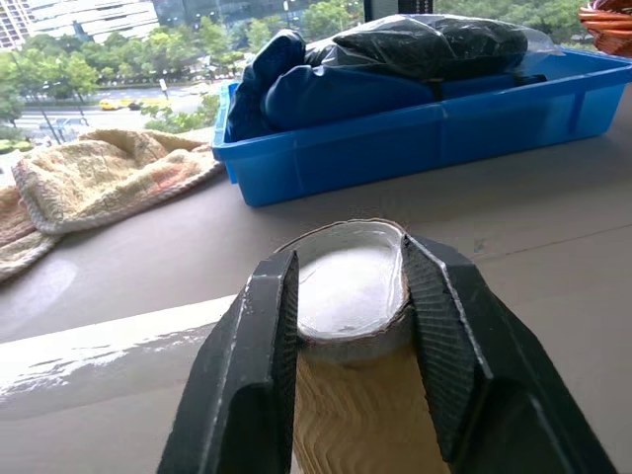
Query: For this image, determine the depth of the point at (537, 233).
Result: 257mm
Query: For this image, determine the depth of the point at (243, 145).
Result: 314mm
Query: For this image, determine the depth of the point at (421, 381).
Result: 93mm
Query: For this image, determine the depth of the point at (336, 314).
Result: 103mm
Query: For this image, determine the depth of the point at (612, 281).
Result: 211mm
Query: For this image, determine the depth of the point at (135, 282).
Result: 297mm
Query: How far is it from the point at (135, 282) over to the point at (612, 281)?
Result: 313mm
